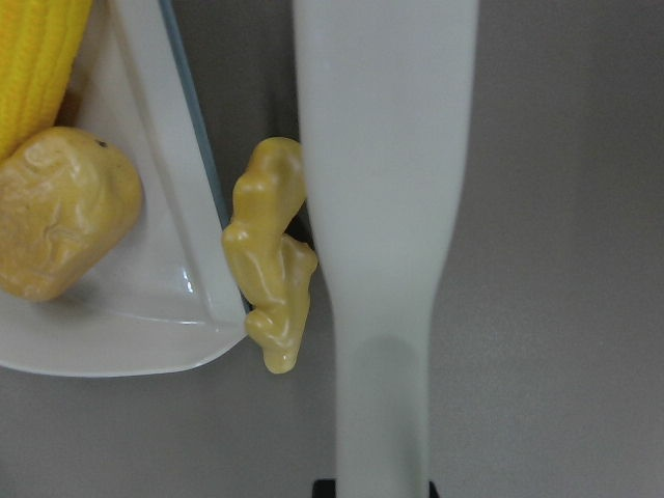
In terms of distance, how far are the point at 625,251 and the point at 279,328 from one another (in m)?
0.20

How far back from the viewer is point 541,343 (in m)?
0.29

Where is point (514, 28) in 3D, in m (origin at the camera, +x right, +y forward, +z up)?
(0.087, 0.231, 0.106)

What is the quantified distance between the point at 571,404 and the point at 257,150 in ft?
0.81

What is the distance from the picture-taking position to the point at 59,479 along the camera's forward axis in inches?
14.24

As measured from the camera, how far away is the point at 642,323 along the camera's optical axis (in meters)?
0.28

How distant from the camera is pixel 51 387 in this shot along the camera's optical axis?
33.2 cm

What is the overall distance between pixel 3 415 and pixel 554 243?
1.277 ft

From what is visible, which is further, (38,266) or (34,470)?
(34,470)

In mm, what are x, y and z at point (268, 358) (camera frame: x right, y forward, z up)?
(-37, 270, -62)

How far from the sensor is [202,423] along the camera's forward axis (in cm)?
33.3

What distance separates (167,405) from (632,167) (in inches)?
12.57

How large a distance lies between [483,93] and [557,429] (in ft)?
0.72

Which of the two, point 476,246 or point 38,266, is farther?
point 476,246

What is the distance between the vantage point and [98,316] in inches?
11.79

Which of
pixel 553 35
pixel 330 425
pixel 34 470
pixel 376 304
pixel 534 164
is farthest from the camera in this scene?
pixel 34 470

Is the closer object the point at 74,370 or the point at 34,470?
the point at 74,370

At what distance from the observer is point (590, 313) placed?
281 mm

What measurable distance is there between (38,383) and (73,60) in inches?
8.84

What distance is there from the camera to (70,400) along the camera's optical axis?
1.099ft

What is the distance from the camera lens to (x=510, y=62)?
0.776 ft

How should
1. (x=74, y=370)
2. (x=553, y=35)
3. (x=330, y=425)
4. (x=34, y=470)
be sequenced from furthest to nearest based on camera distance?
(x=34, y=470) > (x=330, y=425) > (x=74, y=370) > (x=553, y=35)

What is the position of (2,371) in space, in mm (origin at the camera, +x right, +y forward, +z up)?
(-229, 331, -86)
